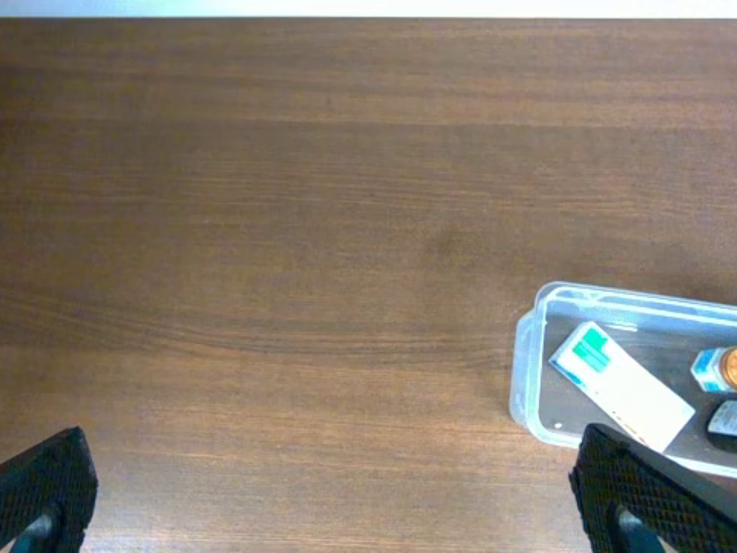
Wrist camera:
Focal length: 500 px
depth of the spot at column 180, row 137 (centimeters) = 58
3D dist the spot at column 639, row 337 to the spot at column 659, row 509 (centimeters) = 50
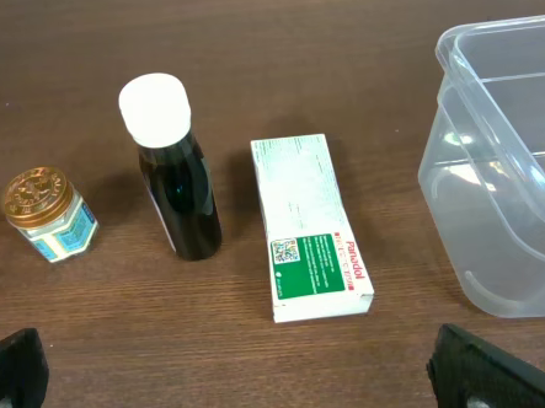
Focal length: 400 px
depth of the spot at column 450, row 60 (centimeters) = 20
3D dist the spot at column 386, row 192 to the spot at column 170, row 26 (centimeters) = 31
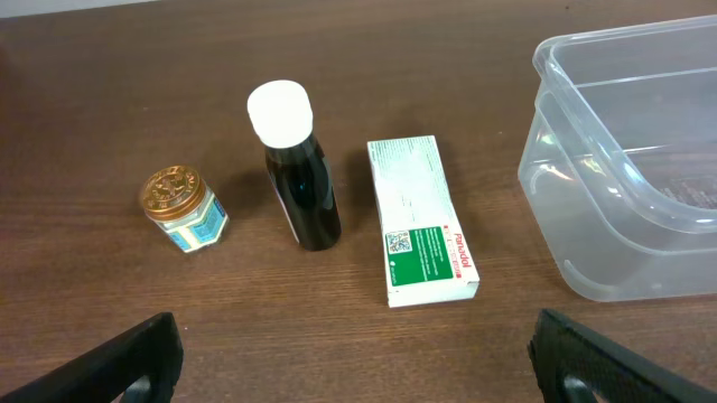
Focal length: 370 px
depth of the spot at column 378, row 93 (centimeters) = 35
3D dist the spot at column 86, row 314 to the spot at column 56, row 150 (centimeters) = 20
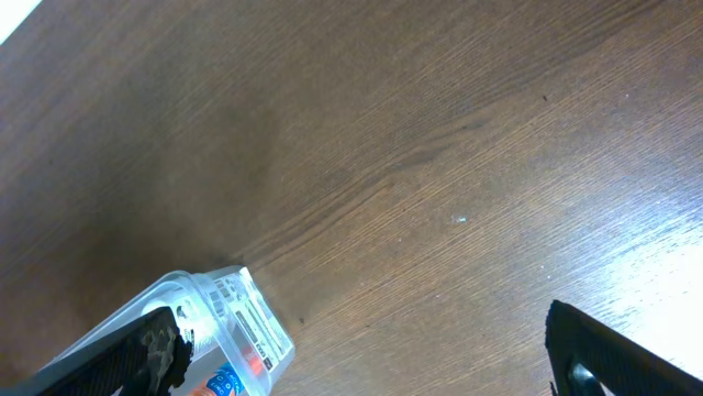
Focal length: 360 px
depth of the spot at column 48, row 221 (centimeters) = 43
3D dist the spot at column 459, row 210 to the spot at column 424, row 318 (centimeters) = 10
